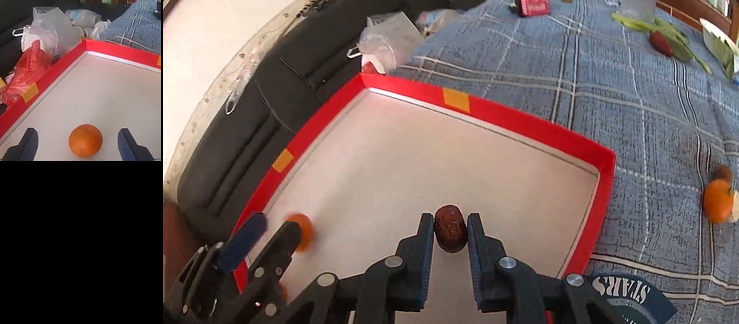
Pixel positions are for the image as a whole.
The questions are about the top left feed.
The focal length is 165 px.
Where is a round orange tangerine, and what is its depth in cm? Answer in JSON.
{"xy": [85, 140], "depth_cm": 13.2}
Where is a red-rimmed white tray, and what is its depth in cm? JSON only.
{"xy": [133, 57], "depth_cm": 22.9}
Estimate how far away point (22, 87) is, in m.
0.553
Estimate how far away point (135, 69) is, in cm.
22.6
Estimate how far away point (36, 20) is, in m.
0.593
